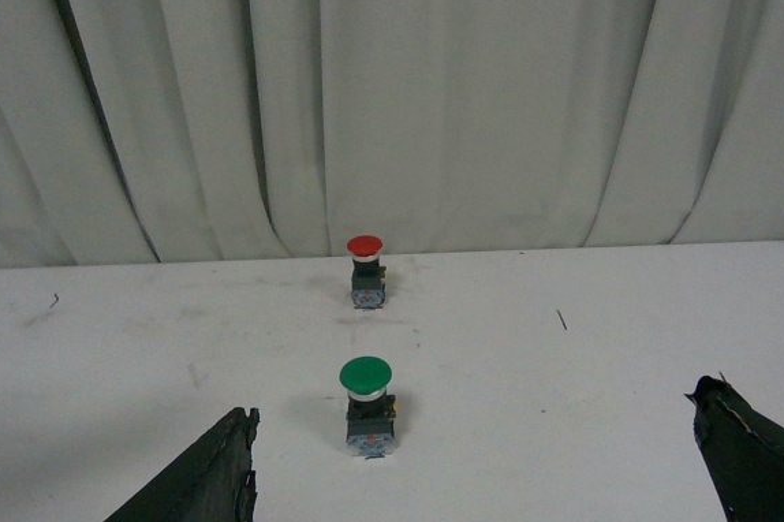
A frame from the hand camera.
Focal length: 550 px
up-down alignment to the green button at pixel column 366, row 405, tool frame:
Down: 20.9 centimetres
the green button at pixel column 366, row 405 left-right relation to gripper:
Left
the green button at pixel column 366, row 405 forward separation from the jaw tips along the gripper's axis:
23.2 centimetres
